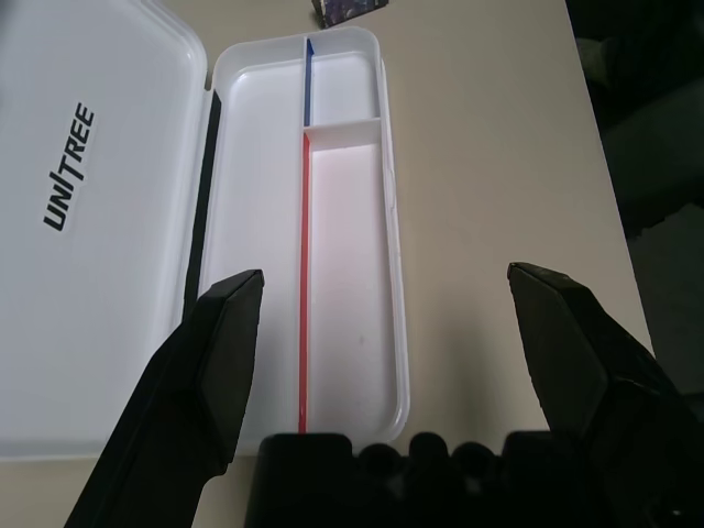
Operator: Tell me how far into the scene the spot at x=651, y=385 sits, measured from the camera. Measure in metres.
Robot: 0.073m
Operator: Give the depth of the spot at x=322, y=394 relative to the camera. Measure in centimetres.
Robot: 16.5cm
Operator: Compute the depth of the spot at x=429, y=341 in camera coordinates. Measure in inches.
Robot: 6.8in
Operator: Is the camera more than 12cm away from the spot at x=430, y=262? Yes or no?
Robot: yes
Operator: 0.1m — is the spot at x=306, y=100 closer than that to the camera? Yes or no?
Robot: no
